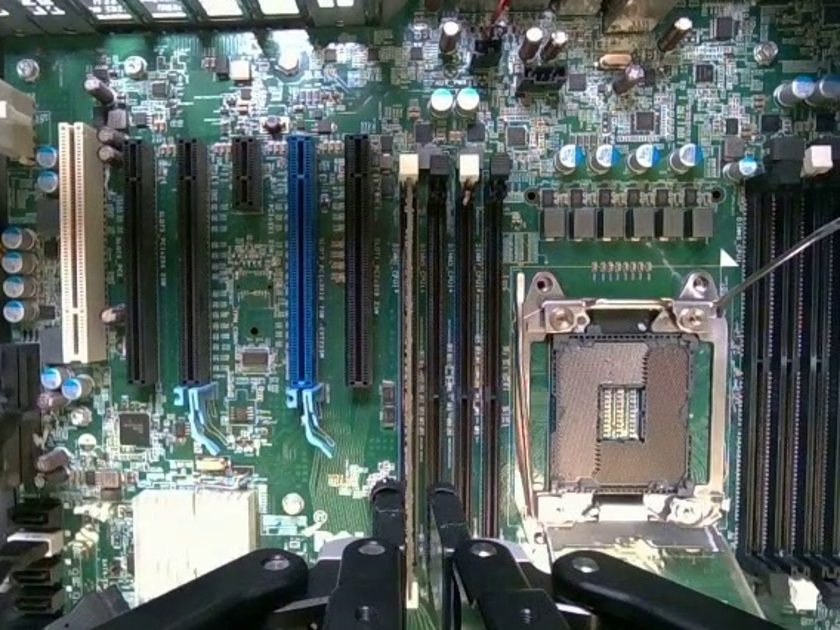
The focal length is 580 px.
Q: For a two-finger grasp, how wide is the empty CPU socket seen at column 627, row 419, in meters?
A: 0.048 meters
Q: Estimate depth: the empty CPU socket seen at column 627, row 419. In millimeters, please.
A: 211 millimeters
